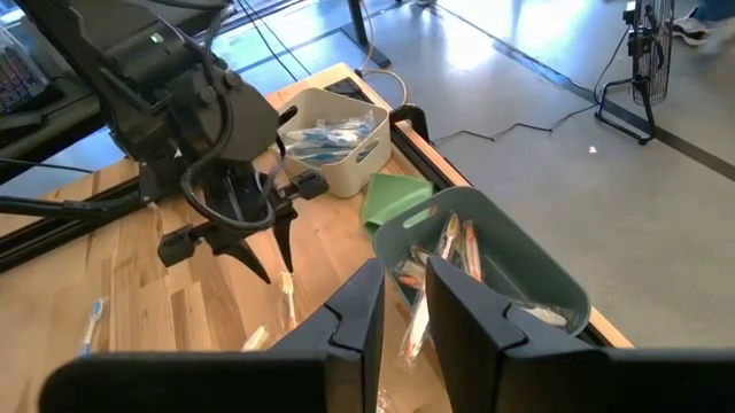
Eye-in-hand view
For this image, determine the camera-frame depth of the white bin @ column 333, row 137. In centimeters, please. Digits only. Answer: 56.4
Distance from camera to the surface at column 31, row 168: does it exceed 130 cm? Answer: no
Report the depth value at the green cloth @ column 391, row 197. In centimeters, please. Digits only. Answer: 53.9
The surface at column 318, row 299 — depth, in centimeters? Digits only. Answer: 47.1
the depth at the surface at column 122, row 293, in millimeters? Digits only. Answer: 538
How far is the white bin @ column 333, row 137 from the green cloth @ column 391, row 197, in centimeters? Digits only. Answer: 12.9
